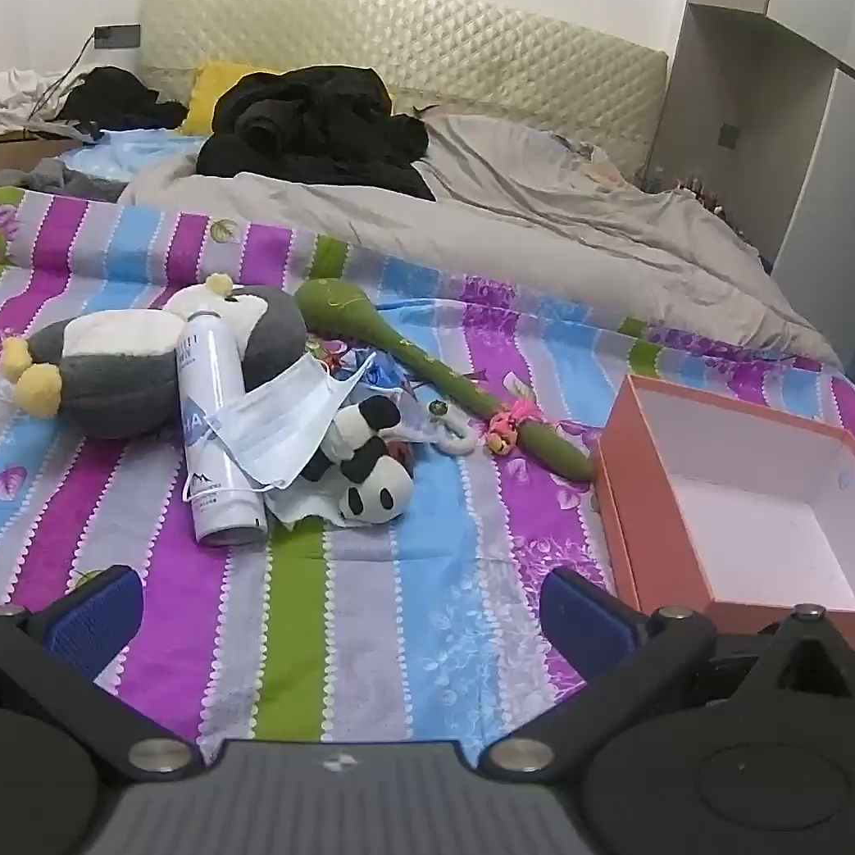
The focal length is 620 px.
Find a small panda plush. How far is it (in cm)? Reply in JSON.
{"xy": [378, 494], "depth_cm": 51.1}
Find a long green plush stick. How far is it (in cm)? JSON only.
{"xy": [333, 306], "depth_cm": 77.5}
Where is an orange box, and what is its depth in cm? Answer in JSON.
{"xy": [738, 512], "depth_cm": 60.2}
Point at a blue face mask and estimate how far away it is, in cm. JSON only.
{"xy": [278, 424], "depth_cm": 54.0}
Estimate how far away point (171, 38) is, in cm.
170.2
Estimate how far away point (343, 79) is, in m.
1.16
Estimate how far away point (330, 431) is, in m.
0.54
